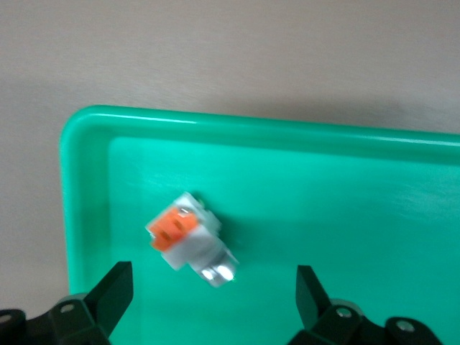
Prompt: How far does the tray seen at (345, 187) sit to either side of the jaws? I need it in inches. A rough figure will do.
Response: right: 4

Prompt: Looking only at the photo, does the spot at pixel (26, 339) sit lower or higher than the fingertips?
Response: lower

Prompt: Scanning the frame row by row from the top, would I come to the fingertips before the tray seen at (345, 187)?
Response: no

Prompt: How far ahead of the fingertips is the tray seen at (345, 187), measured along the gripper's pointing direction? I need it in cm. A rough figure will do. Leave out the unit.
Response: 3

